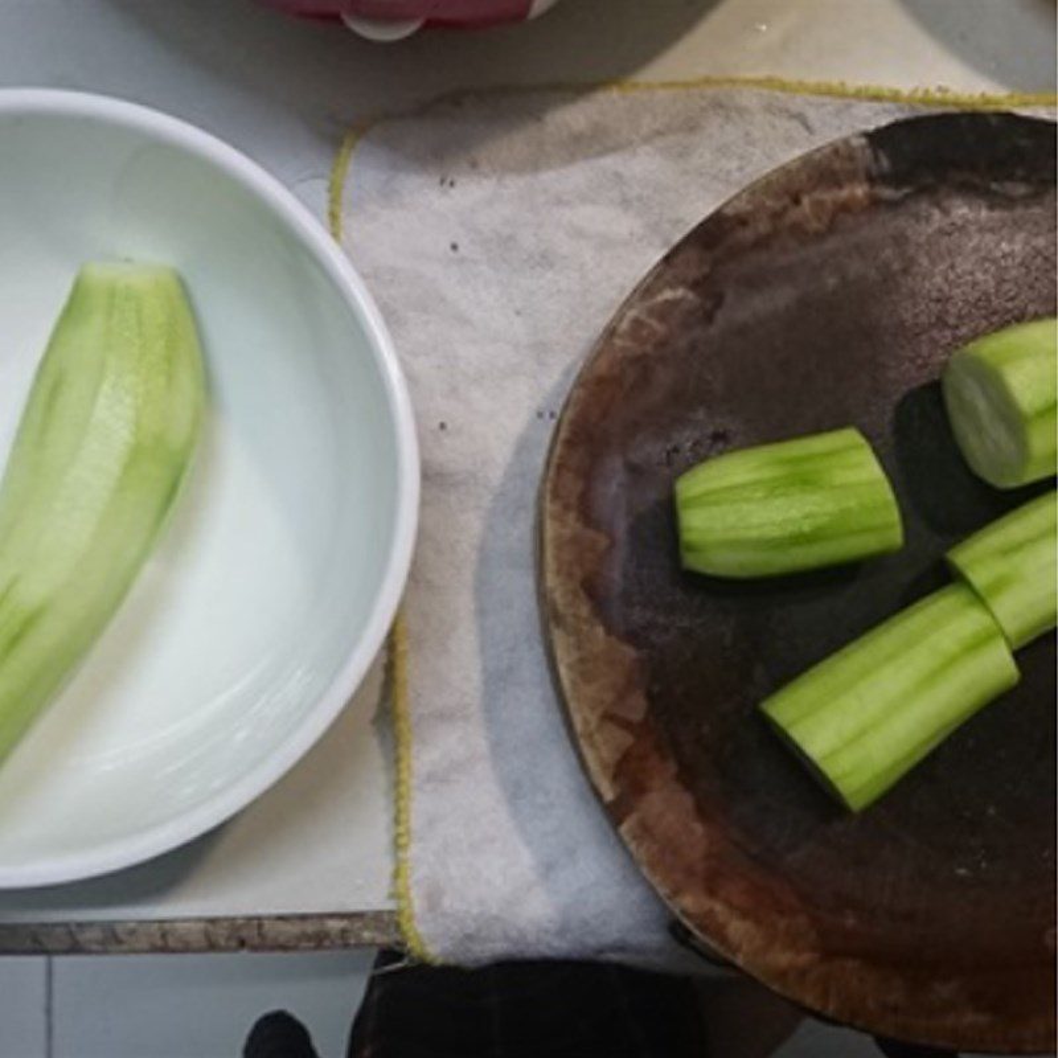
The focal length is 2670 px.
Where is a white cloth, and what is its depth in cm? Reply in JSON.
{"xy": [488, 406], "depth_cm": 96.5}
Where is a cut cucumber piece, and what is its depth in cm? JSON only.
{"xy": [895, 693], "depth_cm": 89.7}
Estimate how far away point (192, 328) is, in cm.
93.7
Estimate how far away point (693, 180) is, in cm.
97.9
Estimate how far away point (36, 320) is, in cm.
95.2
